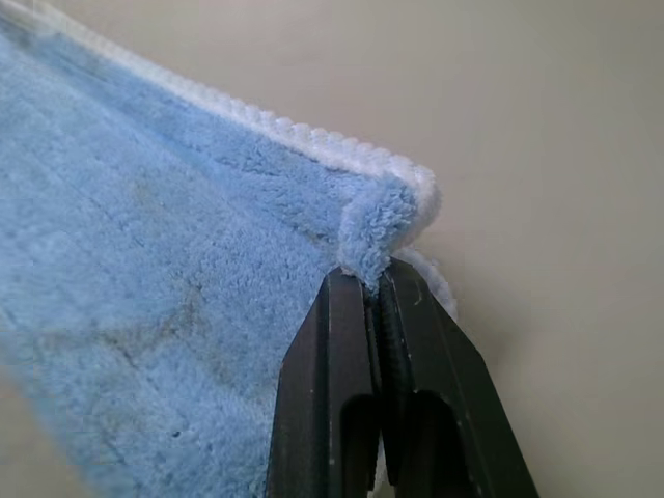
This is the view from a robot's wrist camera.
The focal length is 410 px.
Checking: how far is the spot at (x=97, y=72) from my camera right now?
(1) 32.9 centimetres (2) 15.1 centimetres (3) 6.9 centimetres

(2)

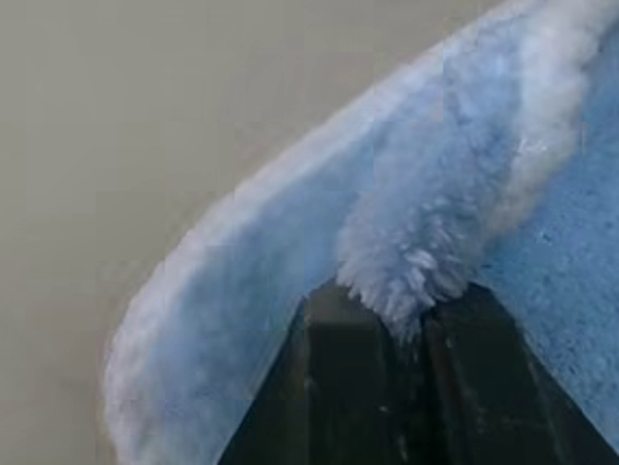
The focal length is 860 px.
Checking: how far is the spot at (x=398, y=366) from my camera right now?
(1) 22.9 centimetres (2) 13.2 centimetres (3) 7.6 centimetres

(3)

